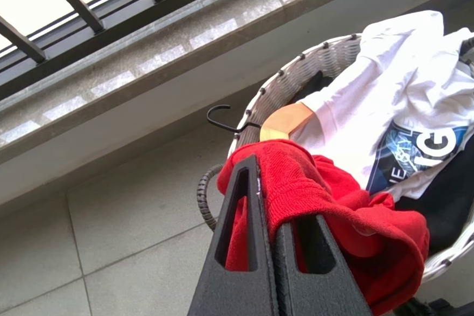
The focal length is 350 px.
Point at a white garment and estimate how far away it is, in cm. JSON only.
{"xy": [397, 110], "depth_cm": 45.9}
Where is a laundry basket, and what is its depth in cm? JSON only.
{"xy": [330, 57], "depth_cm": 53.8}
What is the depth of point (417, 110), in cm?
46.4
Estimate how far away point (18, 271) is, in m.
0.932
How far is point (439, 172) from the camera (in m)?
0.448
